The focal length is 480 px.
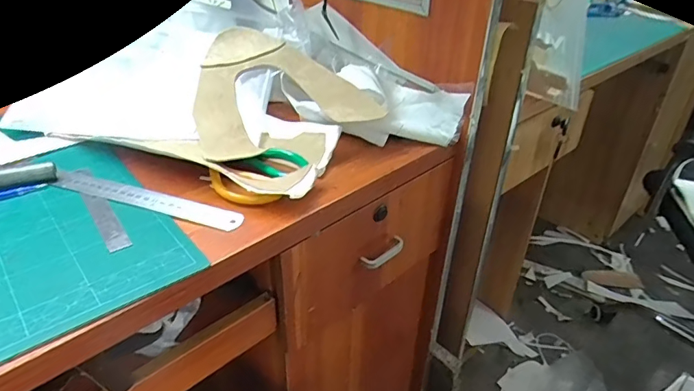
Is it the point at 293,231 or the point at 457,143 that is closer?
the point at 293,231

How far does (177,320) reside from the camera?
0.498 meters

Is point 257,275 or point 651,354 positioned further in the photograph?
point 651,354

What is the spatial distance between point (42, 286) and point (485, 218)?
652 millimetres

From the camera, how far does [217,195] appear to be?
511 mm

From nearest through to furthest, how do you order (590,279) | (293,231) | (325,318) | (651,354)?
1. (293,231)
2. (325,318)
3. (651,354)
4. (590,279)

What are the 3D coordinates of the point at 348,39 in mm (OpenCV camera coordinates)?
(3, -234, 716)

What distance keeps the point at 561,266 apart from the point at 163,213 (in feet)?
4.409

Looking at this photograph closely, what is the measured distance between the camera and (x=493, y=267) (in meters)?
1.299

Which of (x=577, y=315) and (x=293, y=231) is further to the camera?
(x=577, y=315)

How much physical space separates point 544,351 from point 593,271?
0.376 meters

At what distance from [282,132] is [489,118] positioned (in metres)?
0.315

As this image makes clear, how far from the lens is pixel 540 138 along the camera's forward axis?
2.616 ft

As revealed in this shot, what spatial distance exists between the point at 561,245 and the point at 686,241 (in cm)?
68.0

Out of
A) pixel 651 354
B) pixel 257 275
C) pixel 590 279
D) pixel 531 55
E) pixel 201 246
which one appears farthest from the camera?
pixel 590 279

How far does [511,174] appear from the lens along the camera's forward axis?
0.845 metres

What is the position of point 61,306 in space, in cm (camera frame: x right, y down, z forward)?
(-22.4, 8.7, 37.5)

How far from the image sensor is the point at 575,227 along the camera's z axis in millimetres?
1906

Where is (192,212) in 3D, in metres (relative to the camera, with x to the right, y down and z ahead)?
(-0.157, 0.017, 0.486)

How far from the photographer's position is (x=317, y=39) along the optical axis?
74.3 cm

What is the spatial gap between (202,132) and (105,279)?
0.250 meters

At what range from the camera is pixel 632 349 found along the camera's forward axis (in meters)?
1.308

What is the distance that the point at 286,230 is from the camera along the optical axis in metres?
0.486
